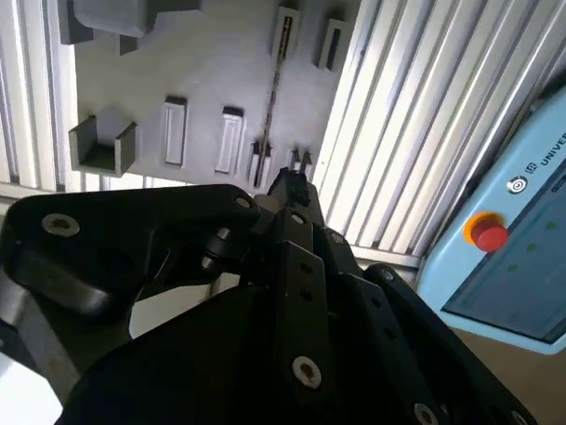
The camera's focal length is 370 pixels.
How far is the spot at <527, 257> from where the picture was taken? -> 37.1 cm
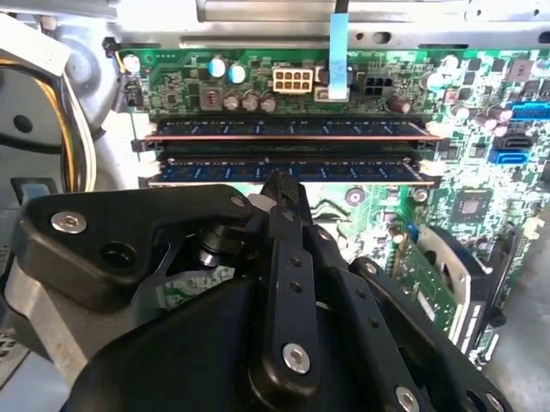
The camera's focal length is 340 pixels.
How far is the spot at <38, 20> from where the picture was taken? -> 15.1 cm
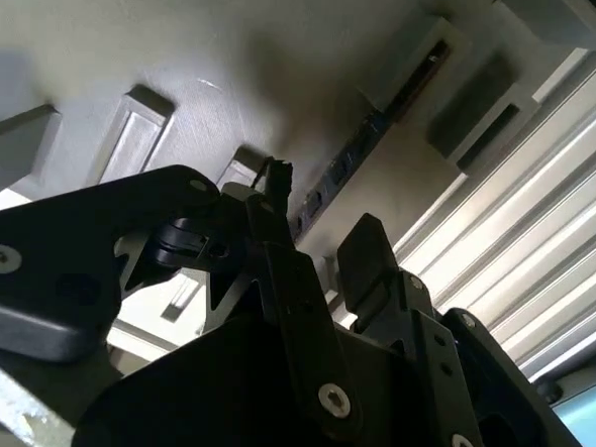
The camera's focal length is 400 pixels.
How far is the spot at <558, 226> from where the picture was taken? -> 20.2 cm
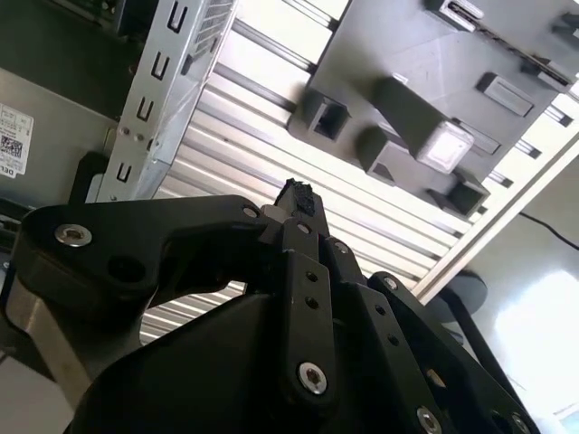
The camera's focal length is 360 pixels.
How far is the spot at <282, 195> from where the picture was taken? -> 15.5 cm
